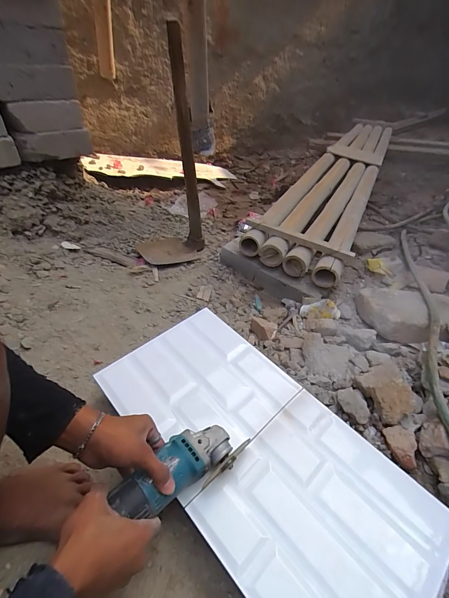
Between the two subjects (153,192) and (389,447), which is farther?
(153,192)

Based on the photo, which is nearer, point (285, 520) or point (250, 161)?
point (285, 520)

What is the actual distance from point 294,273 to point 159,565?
29.32 inches

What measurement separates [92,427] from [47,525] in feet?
0.667

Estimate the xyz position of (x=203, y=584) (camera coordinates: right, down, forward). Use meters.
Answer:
(-0.032, 0.434, 0.449)

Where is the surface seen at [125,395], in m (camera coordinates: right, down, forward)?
(-0.190, 0.186, 0.568)

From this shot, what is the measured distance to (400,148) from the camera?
84.39 inches

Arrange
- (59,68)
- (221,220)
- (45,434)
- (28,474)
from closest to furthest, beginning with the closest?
(45,434) → (28,474) → (59,68) → (221,220)

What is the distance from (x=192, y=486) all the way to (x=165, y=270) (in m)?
0.666

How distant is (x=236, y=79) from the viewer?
1649 mm

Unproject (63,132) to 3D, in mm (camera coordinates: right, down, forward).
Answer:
(-448, -462, 822)

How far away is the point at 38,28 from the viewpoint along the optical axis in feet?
2.264

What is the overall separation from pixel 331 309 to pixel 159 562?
0.681 m

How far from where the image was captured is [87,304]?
0.764 m

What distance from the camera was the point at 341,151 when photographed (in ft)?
5.528

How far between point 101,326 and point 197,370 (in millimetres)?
295

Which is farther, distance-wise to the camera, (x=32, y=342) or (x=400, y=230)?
(x=400, y=230)

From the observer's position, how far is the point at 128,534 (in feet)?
1.116

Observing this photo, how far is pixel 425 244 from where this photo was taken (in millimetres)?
1245

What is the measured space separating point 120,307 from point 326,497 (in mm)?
623

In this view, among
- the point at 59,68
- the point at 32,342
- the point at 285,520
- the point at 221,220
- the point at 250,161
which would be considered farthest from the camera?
the point at 250,161

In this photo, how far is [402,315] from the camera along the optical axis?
0.790 metres

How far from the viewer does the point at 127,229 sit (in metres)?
1.078
